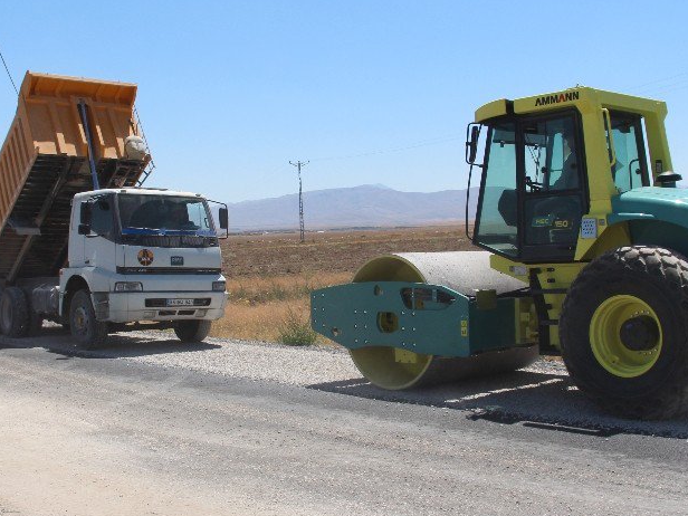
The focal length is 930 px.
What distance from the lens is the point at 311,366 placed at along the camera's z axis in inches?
455

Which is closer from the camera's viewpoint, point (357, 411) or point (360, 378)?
point (357, 411)

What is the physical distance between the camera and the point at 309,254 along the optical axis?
211 feet

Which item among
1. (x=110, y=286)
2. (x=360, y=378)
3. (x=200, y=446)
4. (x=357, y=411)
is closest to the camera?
(x=200, y=446)

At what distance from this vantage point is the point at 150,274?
547 inches

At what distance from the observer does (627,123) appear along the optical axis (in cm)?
906

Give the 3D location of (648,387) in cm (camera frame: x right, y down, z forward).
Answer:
(243, 103, 743)

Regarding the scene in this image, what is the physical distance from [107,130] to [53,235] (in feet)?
7.89

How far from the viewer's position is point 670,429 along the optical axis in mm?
7209

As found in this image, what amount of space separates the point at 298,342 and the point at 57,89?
5544 mm

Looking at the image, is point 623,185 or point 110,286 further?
point 110,286

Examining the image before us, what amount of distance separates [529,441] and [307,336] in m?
8.30

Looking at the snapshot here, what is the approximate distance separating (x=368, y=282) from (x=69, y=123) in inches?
279

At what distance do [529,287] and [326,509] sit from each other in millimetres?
4305

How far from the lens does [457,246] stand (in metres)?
68.2

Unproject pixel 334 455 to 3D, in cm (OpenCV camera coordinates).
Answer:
(-7, 143, 667)

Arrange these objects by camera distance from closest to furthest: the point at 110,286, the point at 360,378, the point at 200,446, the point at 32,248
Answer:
the point at 200,446 < the point at 360,378 < the point at 110,286 < the point at 32,248

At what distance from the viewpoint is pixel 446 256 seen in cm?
982

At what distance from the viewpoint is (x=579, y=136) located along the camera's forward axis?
8428mm

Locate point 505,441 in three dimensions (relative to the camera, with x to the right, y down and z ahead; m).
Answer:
(1.22, 1.39, 7.02)

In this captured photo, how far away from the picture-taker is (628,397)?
297 inches

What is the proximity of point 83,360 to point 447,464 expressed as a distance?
787cm

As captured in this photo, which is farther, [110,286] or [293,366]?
[110,286]
